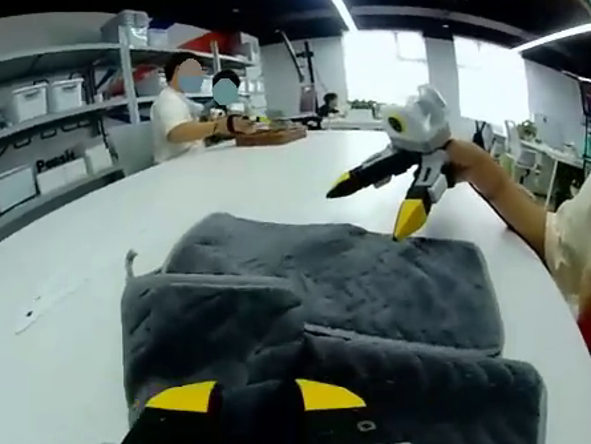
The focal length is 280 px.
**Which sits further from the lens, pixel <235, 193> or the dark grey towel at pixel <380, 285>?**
Pixel <235, 193>

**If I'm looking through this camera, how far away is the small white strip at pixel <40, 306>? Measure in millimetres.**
220 millimetres

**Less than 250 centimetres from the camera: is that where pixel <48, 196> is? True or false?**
True

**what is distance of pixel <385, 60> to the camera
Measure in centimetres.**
490.5 centimetres

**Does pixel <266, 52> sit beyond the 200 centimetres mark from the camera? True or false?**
True

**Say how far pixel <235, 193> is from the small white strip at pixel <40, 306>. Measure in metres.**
0.403 metres

